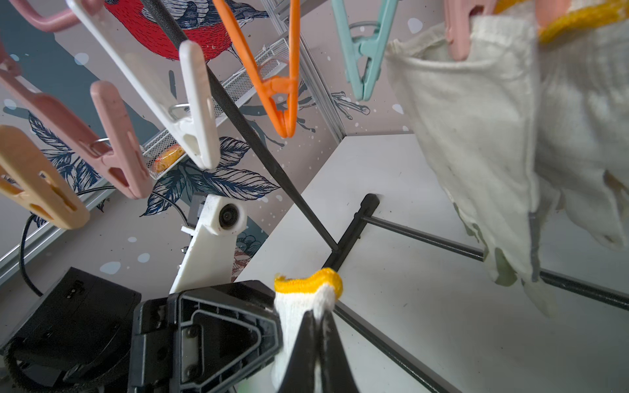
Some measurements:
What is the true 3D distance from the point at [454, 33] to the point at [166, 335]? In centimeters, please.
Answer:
24.6 cm.
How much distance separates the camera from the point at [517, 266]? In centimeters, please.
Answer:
18.6 cm.
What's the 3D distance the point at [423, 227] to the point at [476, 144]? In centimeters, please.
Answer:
32.3 cm.
